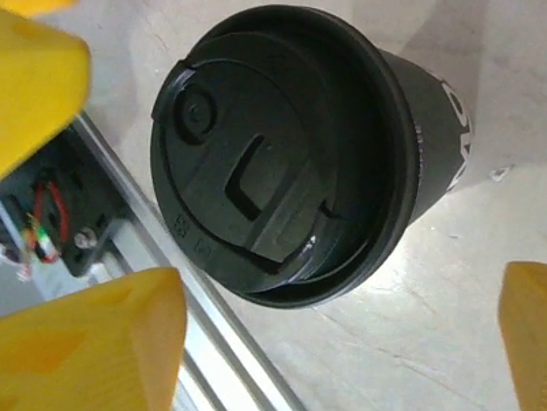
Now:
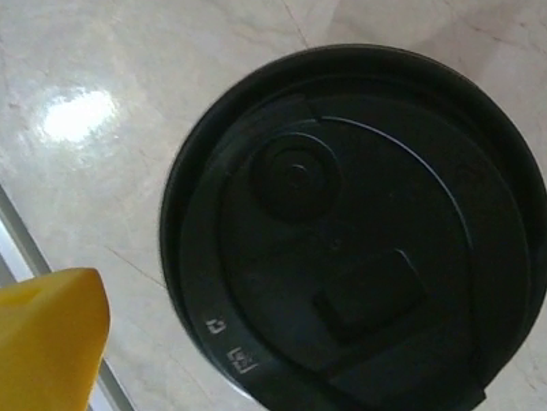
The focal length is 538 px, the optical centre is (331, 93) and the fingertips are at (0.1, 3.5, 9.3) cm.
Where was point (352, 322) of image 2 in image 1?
[261, 205]
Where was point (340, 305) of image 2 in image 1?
[249, 191]
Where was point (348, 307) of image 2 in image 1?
[256, 192]
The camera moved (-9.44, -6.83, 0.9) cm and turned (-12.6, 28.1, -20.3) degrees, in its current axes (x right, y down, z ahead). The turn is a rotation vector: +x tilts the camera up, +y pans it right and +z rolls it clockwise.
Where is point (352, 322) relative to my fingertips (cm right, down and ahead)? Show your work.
Match in image 1: (261, 205)
Lens distortion: small
With the camera's turn undone = (261, 205) rotated by (12.6, -28.1, 20.3) degrees = (-66, 5)
Disparity in x = -66 - 352 = -418 px
Pixels from centre = -66 - 331 = -397 px
Depth = (focal length · move right - pixels from centre · move ahead) / disparity = (538 · (-9.44) - (-397) · 0.9) / (-418) = (-5078.72 - (-357.3)) / (-418) = -4721.42 / (-418) = 11.3 cm
Right of the camera = (x - centre x) · depth / focal length = (352 - 331) · 11.3 / 538 = 0.4 cm
Down from the camera = (y - centre y) · depth / focal length = (322 - 93) · 11.3 / 538 = 4.8 cm
Offset = (right, down, depth) - fingertips = (0.4, 4.8, 11.3) - (0.1, 3.5, 9.3) = (0.3, 1.3, 2.0) cm
Would closing now pinch that exact spot? no
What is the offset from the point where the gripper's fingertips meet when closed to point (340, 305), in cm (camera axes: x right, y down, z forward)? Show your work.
Match in image 1: (249, 191)
Lens distortion: small
With the camera's turn undone = (249, 191) rotated by (12.6, -28.1, 20.3) degrees = (-79, -17)
Disparity in x = -79 - 340 = -419 px
Pixels from centre = -79 - 331 = -410 px
Depth = (focal length · move right - pixels from centre · move ahead) / disparity = (538 · (-9.44) - (-410) · 0.9) / (-419) = (-5078.72 - (-369)) / (-419) = -4709.72 / (-419) = 11.2 cm
Right of the camera = (x - centre x) · depth / focal length = (340 - 331) · 11.2 / 538 = 0.2 cm
Down from the camera = (y - centre y) · depth / focal length = (305 - 93) · 11.2 / 538 = 4.4 cm
Offset = (right, down, depth) - fingertips = (0.2, 4.4, 11.2) - (0.1, 3.5, 9.3) = (0.1, 0.9, 1.9) cm
Would closing now pinch that exact spot? maybe
